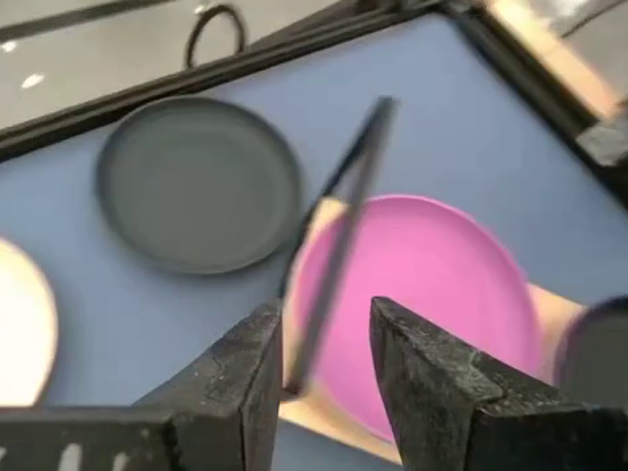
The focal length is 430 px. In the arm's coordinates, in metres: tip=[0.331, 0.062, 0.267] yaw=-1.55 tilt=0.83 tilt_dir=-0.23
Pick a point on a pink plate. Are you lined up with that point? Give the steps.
Pink plate: at (428, 261)
Spot straight below the gripper: (216, 405)
Error right in the picture ≈ 0.165 m
Error up in the picture ≈ 0.112 m
Picture right, in the arm's axes = (cos(yaw), sin(yaw)) = (cos(-1.55), sin(-1.55)) = (0.021, -1.000)
Picture up, in the arm's axes = (-sin(yaw), cos(yaw)) = (1.000, 0.021)
Move = error right × picture right + error up × picture up = 0.165 × (0.021, -1.000) + 0.112 × (1.000, 0.021) = (0.115, -0.163) m
Goal = tip + move = (0.331, 0.062) + (0.115, -0.163) = (0.446, -0.101) m
Length of the move = √(0.115² + (-0.163)²) = 0.199 m
Lined up (within 0.02 m)? 0.199 ≥ 0.02, so no
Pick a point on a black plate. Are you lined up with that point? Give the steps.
Black plate: at (199, 177)
Spot straight below the gripper: (216, 405)
Error right in the picture ≈ -0.032 m
Error up in the picture ≈ 0.211 m
Picture right, in the arm's axes = (cos(yaw), sin(yaw)) = (cos(-1.55), sin(-1.55)) = (0.021, -1.000)
Picture up, in the arm's axes = (-sin(yaw), cos(yaw)) = (1.000, 0.021)
Move = error right × picture right + error up × picture up = -0.032 × (0.021, -1.000) + 0.211 × (1.000, 0.021) = (0.210, 0.036) m
Goal = tip + move = (0.331, 0.062) + (0.210, 0.036) = (0.541, 0.098) m
Length of the move = √(0.210² + 0.036²) = 0.213 m
Lined up (within 0.02 m)? 0.213 ≥ 0.02, so no
